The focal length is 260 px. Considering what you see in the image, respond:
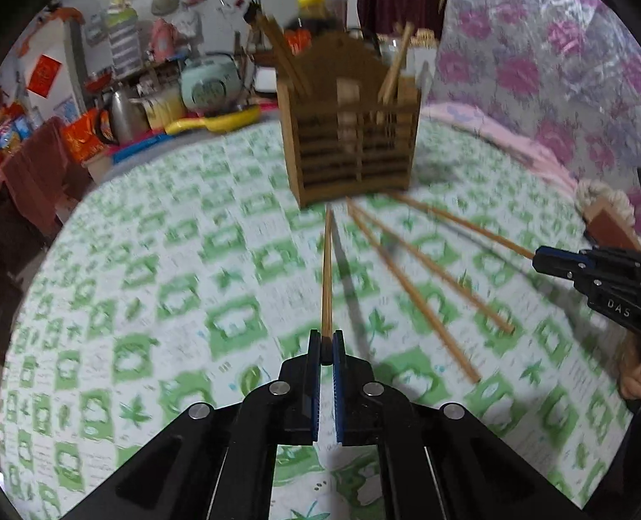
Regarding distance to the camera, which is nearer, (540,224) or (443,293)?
(443,293)

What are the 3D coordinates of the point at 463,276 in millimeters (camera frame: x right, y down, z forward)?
(128, 13, 207)

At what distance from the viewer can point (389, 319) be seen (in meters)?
0.180

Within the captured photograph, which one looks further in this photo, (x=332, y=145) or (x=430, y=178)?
(x=430, y=178)

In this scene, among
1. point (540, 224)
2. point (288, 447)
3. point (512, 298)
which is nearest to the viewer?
point (288, 447)

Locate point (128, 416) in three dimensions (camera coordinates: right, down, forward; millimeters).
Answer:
(-137, 107, 119)

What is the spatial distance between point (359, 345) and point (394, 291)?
0.185 ft

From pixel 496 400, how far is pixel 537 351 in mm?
65

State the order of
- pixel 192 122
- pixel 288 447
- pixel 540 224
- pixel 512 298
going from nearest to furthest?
pixel 288 447, pixel 512 298, pixel 540 224, pixel 192 122

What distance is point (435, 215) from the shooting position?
269 millimetres

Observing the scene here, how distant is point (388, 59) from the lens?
59.7 centimetres

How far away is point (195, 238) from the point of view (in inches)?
9.97

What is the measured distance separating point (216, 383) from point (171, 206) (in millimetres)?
259

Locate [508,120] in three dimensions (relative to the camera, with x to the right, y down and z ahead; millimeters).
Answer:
(474, -368, 460)

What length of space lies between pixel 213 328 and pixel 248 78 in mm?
959

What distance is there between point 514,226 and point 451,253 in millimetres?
125

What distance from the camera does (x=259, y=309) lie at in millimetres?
189

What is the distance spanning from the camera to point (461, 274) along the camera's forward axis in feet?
0.682

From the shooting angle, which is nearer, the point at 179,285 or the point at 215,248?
the point at 179,285

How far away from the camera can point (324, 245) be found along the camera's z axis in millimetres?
234

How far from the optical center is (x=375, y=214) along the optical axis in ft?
0.891

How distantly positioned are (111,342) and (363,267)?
234 millimetres

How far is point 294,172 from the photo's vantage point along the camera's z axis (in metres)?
0.259
